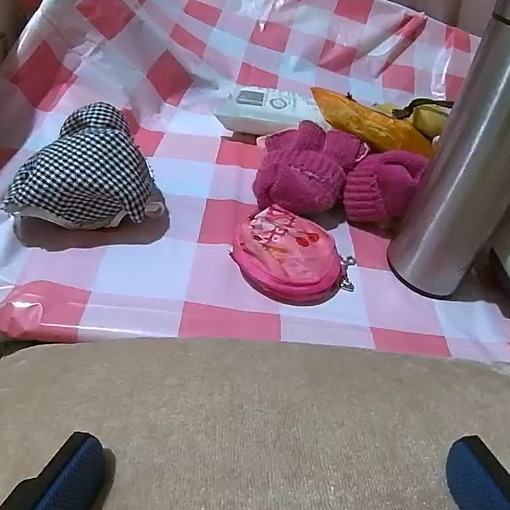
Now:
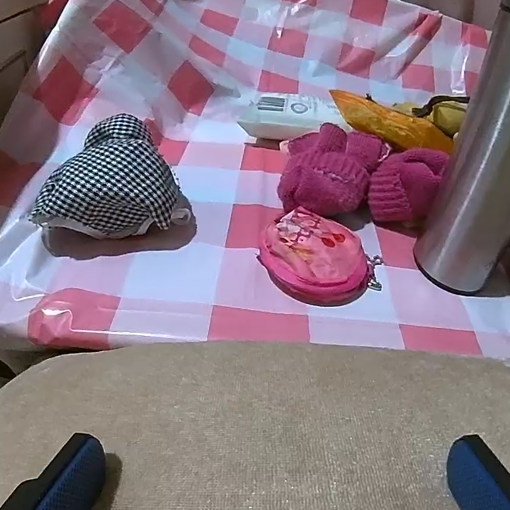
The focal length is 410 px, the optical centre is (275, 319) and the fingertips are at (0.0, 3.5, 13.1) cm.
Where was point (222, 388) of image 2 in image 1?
[211, 389]
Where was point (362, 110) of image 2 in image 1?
[342, 109]
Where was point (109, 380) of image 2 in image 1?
[92, 377]
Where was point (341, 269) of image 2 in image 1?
[314, 269]
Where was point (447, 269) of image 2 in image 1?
[421, 273]
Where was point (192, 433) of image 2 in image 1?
[182, 438]
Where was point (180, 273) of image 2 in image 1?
[152, 267]
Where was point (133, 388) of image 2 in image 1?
[117, 388]
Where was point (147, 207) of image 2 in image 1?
[121, 200]
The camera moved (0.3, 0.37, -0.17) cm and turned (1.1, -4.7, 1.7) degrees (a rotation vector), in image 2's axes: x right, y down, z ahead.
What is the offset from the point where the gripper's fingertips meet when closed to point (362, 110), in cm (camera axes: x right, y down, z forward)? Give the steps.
In image 1: (342, 109)
Lens distortion: too large to triangulate
Depth by eye ≈ 29.0 cm
Right of the camera ≈ 6.9 cm
Down from the camera ≈ -16.6 cm
From the fingertips = (right, down, depth) − fingertips = (6.9, -16.6, 29.0) − (0.0, 3.5, 13.1) = (6.9, -20.1, 15.9) cm
Would the fingertips close on that exact spot? no
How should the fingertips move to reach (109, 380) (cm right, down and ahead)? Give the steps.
In image 1: (92, 377)
Lens distortion: too large to triangulate
Depth by eye ≈ 16.1 cm
Right of the camera ≈ -6.9 cm
Down from the camera ≈ 2.5 cm
From the fingertips = (right, down, depth) − fingertips = (-6.9, 2.5, 16.1) − (0.0, 3.5, 13.1) = (-6.9, -1.0, 3.0) cm
Would the fingertips close on that exact spot? no
